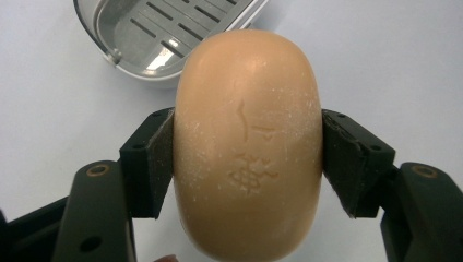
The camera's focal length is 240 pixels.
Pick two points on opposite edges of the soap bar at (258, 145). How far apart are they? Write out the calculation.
Physical size ≈ 5.4 cm
Edges: (174, 145), (321, 145)
Size in the image = 321 - 174 = 147 px
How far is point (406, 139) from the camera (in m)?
0.19
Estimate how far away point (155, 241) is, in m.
0.17
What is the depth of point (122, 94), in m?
0.18
